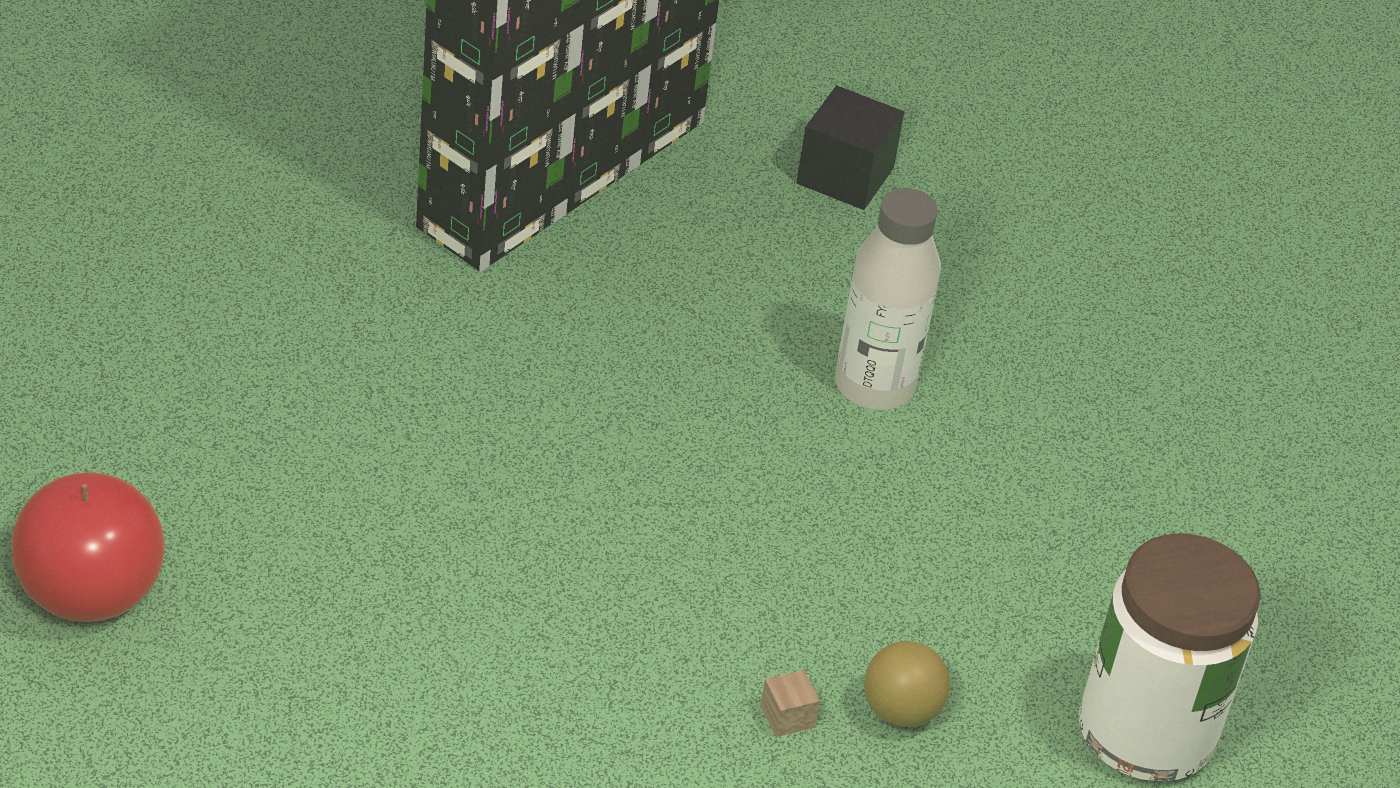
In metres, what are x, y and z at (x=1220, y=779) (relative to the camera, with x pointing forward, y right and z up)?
(1.574, 0.260, -0.192)

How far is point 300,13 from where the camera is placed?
6.310 ft

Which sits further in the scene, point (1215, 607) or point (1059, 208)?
point (1059, 208)

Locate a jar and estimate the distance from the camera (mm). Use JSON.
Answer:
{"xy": [1170, 657], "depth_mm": 1498}

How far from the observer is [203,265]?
5.775 ft

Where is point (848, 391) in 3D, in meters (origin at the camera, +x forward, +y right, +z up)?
(1.733, 0.082, 0.001)

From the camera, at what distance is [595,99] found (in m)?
1.773

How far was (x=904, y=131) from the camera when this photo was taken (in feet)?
6.238

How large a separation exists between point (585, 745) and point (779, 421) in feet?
0.827

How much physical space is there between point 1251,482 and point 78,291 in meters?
0.652

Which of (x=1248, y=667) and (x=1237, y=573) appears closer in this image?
(x=1237, y=573)

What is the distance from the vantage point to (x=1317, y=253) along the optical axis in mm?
1860

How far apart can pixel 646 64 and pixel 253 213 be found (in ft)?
0.784

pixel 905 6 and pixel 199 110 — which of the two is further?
pixel 905 6

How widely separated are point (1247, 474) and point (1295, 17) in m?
0.417

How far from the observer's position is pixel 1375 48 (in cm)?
200.5

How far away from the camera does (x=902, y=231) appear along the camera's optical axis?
1.650 m

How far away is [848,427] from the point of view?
1.721m
